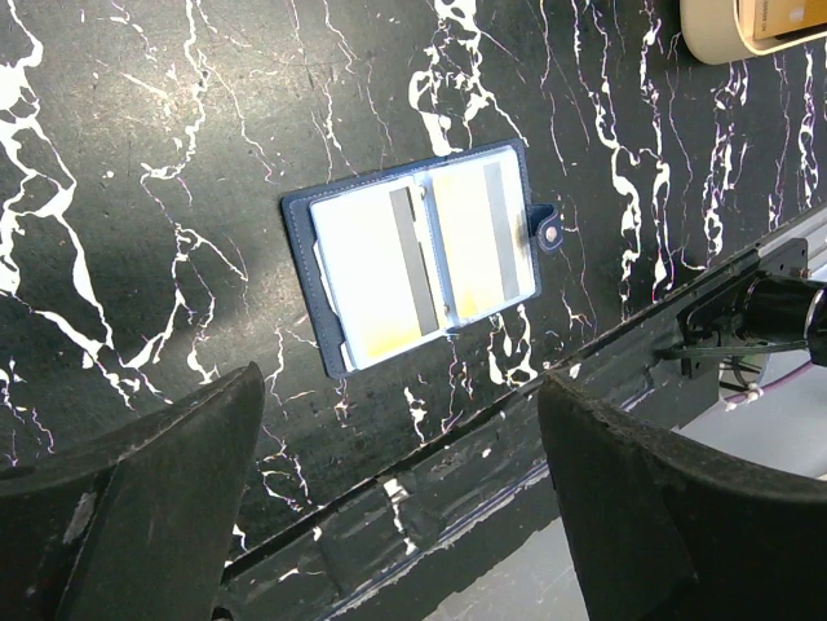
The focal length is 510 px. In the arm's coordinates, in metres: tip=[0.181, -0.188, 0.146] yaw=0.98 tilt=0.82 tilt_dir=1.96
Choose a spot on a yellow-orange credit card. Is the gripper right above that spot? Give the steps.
Yellow-orange credit card: pixel (782, 22)
Where the gripper would land: (270, 303)
Offset right in the image ~ 0.397 m
Offset up in the image ~ 0.187 m
Image right, in the arm's axes = (cos(yaw), sin(yaw)) = (cos(0.98), sin(0.98)) = (0.557, 0.830)
Image up, in the arm's axes = (-sin(yaw), cos(yaw)) = (-0.830, 0.557)
Move = offset right * image right + offset up * image up = 0.397 * (0.557, 0.830) + 0.187 * (-0.830, 0.557) = (0.066, 0.434) m
New position = tip + move = (0.181, -0.188) + (0.066, 0.434) = (0.247, 0.246) m
Length of the move = sqrt(0.066**2 + 0.434**2) = 0.439 m
Lined up (within 0.02 m)? 0.439 >= 0.02, so no
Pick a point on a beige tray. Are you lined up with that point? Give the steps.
Beige tray: pixel (716, 38)
Where the gripper would land: (270, 303)
Offset right in the image ~ 0.311 m
Offset up in the image ~ 0.164 m
Image right, in the arm's axes = (cos(yaw), sin(yaw)) = (cos(0.98), sin(0.98)) = (0.557, 0.830)
Image up, in the arm's axes = (-sin(yaw), cos(yaw)) = (-0.830, 0.557)
Move = offset right * image right + offset up * image up = 0.311 * (0.557, 0.830) + 0.164 * (-0.830, 0.557) = (0.037, 0.349) m
New position = tip + move = (0.181, -0.188) + (0.037, 0.349) = (0.218, 0.161) m
Length of the move = sqrt(0.037**2 + 0.349**2) = 0.351 m
Lined up (within 0.02 m)? 0.351 >= 0.02, so no
